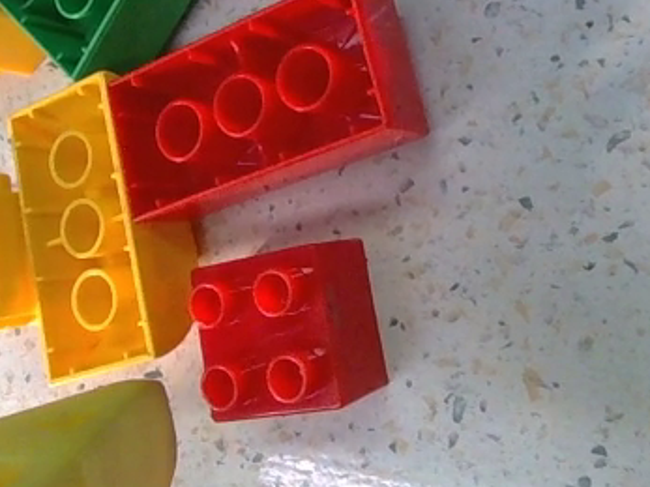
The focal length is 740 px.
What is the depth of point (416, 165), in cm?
15.4
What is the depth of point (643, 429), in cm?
13.3
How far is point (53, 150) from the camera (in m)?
0.167
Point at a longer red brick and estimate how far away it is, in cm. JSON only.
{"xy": [266, 122], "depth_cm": 14.4}
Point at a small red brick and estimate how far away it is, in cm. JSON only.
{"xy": [283, 326], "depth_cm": 14.3}
